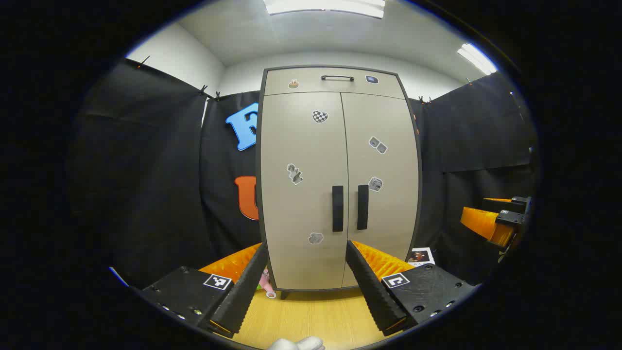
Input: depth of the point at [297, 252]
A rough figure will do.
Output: 0.44 meters
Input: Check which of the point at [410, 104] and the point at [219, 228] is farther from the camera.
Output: The point at [219, 228]
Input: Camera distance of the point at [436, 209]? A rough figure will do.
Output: 0.80 meters
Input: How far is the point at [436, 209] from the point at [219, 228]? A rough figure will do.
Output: 1.48 meters
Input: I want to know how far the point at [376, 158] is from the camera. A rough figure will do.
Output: 0.43 meters
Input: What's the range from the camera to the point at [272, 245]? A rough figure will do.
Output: 0.44 meters
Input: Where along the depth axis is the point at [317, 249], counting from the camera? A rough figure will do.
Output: 0.44 meters
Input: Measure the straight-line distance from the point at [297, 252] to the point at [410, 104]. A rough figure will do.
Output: 0.71 meters
